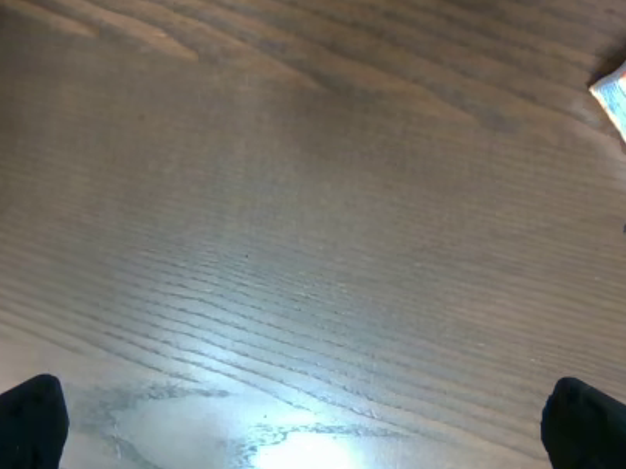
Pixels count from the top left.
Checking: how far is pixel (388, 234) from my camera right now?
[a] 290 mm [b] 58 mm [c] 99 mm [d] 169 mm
a
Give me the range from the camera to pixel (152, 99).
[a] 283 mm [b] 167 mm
a
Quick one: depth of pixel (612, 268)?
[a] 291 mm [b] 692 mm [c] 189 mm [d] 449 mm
a
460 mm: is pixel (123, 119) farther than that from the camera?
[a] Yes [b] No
b
